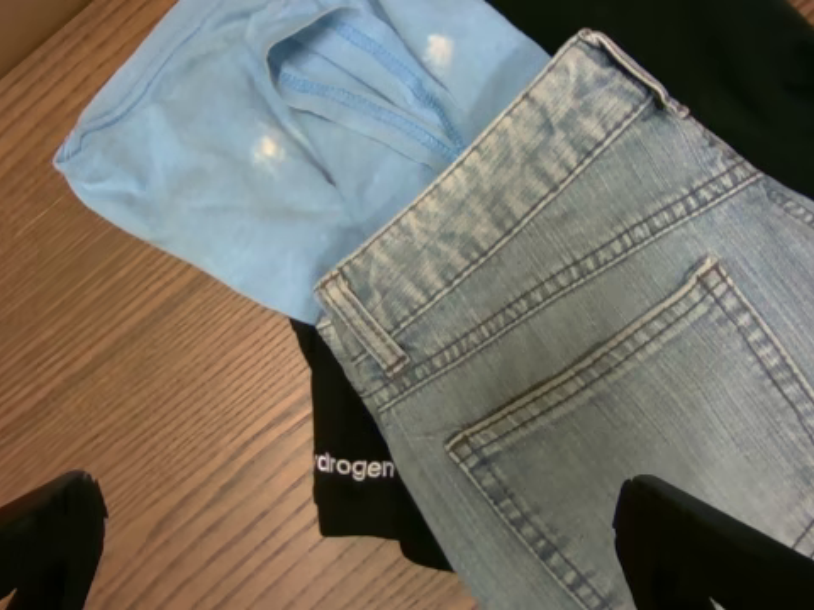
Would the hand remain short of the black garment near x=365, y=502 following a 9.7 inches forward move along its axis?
no

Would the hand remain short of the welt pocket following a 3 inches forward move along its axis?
yes

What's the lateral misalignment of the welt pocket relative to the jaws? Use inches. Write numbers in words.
right: five inches

